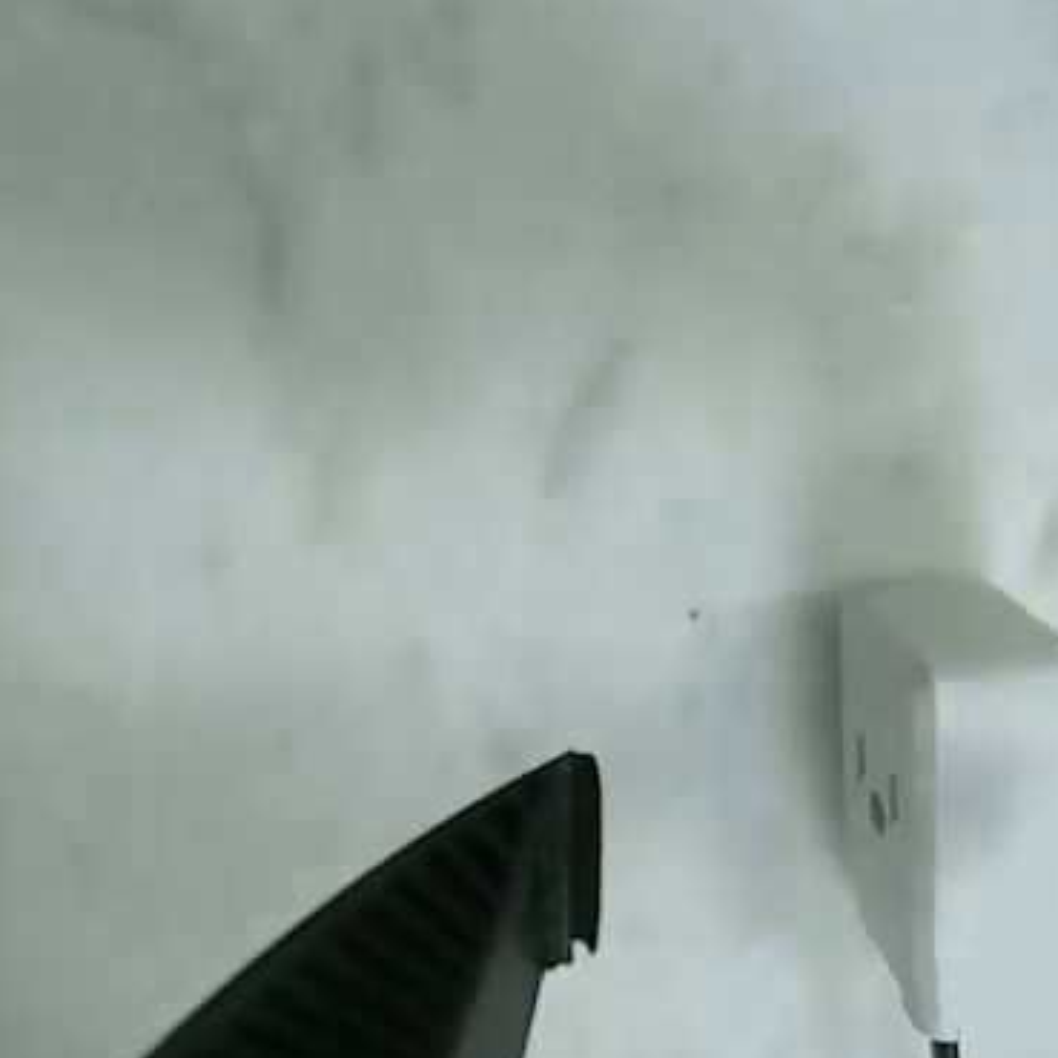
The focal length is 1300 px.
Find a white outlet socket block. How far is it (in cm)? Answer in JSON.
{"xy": [961, 686], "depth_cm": 14.2}
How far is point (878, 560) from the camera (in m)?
0.168
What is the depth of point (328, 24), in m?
0.146
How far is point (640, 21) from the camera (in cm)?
14.3
